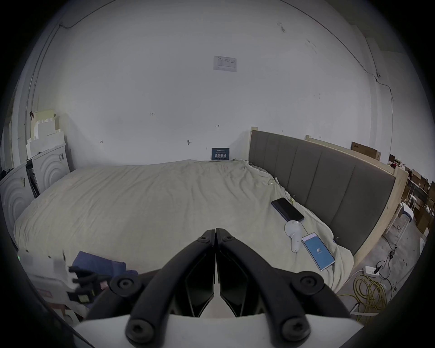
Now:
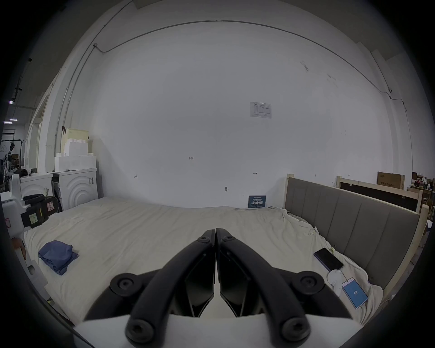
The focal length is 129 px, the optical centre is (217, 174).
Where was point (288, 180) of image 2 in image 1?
[252, 133]
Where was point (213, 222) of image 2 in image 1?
[173, 173]
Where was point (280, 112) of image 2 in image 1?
[247, 66]
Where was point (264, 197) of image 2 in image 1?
[227, 150]
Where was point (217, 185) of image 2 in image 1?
[179, 139]
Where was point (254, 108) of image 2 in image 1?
[218, 61]
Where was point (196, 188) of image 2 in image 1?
[159, 143]
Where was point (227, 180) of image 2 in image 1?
[188, 133]
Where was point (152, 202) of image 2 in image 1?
[119, 164]
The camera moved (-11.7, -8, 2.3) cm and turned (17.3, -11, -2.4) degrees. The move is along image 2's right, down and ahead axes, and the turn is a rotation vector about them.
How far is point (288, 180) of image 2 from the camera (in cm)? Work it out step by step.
Same point in image 1: (252, 133)
Lens distortion: too large to triangulate
Depth by eye: about 109.0 cm
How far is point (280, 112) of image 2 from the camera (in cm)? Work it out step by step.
Same point in image 1: (247, 66)
Lens distortion: too large to triangulate
Depth by eye: about 113.4 cm
